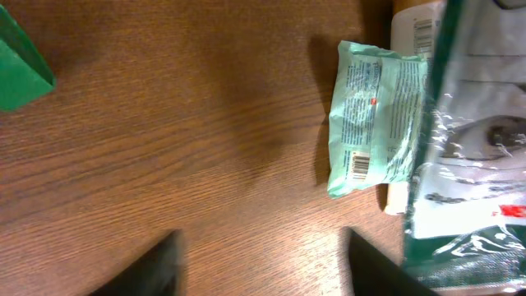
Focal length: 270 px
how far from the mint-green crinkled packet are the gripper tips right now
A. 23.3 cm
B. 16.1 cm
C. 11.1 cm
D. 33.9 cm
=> B
